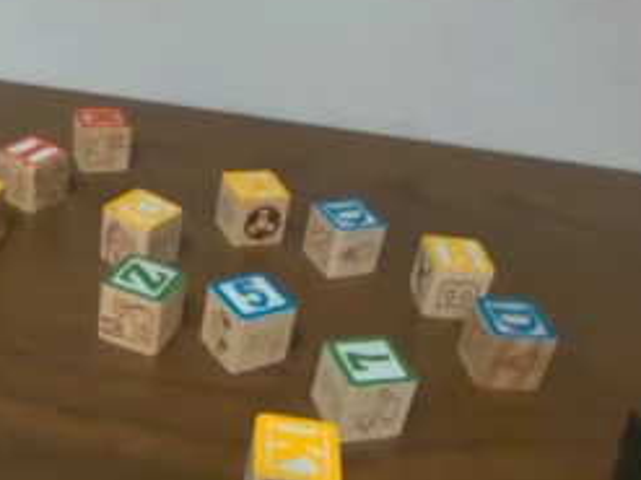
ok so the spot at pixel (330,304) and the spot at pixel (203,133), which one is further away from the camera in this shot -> It would be the spot at pixel (203,133).
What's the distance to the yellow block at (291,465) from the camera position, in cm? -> The camera is 29.3 centimeters from the yellow block at (291,465).
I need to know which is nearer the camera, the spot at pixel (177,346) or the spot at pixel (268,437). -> The spot at pixel (268,437) is nearer.
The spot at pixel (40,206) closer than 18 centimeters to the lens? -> nope
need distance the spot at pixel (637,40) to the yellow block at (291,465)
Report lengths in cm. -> I'd say 45.9 centimeters.
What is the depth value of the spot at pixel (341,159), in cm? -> I'd estimate 59.0 centimeters.
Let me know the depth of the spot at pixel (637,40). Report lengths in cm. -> Maybe 62.8 centimeters.
